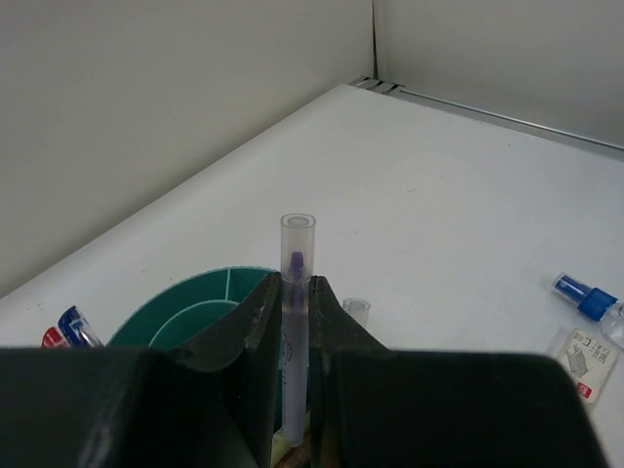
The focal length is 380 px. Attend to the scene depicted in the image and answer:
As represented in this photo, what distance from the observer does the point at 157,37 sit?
38.4 centimetres

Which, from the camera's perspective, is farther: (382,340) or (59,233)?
(59,233)

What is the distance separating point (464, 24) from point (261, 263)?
47.9cm

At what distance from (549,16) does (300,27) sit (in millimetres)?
326

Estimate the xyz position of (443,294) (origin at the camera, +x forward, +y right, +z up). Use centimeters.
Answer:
(33.1, 11.8, -4.8)

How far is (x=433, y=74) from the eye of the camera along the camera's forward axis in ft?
2.10

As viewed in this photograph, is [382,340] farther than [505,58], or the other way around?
[505,58]

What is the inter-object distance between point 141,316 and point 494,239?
31.8 centimetres

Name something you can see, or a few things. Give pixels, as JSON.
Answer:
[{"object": "organizer", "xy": [195, 304]}]

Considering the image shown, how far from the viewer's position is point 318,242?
0.39 metres

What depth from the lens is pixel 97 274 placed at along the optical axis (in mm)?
390

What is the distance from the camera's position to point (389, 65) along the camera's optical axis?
0.68 m

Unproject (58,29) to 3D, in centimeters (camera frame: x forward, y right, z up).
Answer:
(32.2, -21.3, 18.0)

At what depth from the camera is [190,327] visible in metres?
0.21

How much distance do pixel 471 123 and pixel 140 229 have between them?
1.452 feet

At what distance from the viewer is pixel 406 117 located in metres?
0.54

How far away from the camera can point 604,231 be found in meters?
0.36

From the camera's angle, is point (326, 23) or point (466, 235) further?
point (326, 23)
